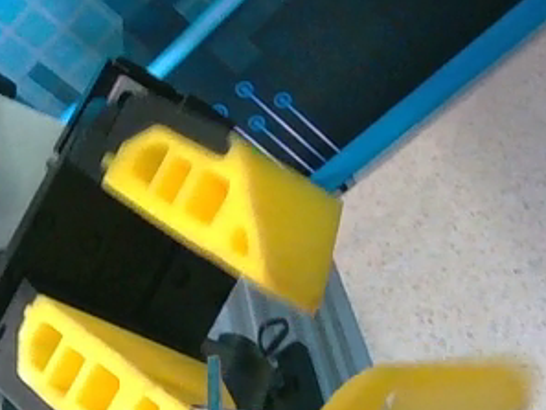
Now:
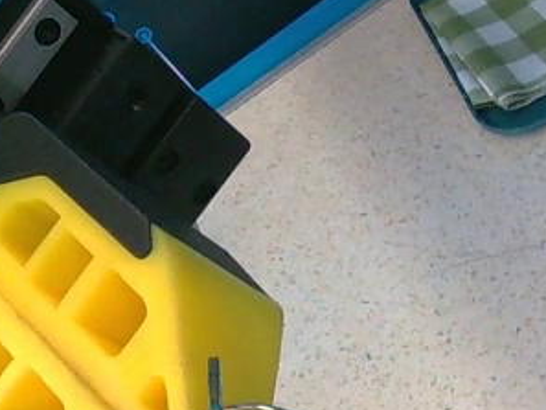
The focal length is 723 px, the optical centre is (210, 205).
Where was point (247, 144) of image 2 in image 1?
moved
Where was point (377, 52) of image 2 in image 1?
[526, 97]
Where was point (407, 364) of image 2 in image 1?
out of view
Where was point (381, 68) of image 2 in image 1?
[531, 114]
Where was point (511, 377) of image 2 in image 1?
out of view
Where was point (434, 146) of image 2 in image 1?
out of view
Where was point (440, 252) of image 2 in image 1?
out of view
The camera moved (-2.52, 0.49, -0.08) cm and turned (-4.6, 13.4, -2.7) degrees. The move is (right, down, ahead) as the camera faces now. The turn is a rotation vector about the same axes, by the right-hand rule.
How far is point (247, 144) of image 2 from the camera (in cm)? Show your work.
Same point in image 1: it moved, so can't triangulate
Estimated depth ≈ 17.9 cm
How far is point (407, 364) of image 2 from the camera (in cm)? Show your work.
Same point in image 1: out of view, so can't triangulate
Estimated depth ≈ 49.0 cm
